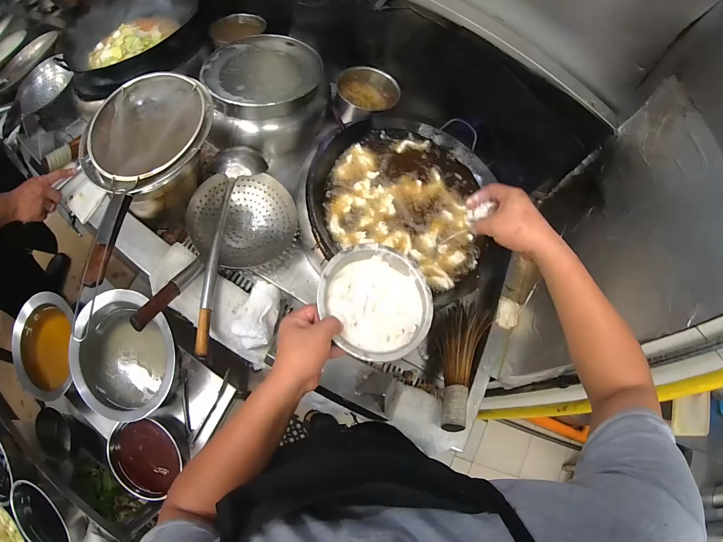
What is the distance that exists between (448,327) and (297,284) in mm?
328

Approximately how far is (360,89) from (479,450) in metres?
1.511

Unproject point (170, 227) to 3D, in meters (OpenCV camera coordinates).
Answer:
(-0.427, -0.092, 0.680)

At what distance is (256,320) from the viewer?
56.0cm

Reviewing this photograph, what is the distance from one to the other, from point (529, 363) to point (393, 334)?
0.337m

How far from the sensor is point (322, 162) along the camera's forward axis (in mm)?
669

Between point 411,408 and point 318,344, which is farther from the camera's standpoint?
point 411,408

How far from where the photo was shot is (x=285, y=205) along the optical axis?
73.6 cm

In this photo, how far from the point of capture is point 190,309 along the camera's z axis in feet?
1.983

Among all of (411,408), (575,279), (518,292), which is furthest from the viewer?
(518,292)

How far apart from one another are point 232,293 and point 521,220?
509mm

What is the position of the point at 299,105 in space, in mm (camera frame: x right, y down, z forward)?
(-161, -398, 770)

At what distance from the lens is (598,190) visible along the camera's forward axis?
63.5 centimetres

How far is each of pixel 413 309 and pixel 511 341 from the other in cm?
36.0

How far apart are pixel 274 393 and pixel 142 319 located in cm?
28.0

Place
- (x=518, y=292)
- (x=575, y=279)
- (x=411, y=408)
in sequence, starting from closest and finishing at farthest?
(x=575, y=279), (x=411, y=408), (x=518, y=292)

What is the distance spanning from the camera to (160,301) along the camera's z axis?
0.493 meters

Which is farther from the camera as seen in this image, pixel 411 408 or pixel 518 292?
pixel 518 292

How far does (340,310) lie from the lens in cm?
46.3

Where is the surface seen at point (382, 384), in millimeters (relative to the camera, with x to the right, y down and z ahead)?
(36, 211, 620)

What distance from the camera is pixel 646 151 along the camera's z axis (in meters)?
0.474

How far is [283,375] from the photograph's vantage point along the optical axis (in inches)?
14.38
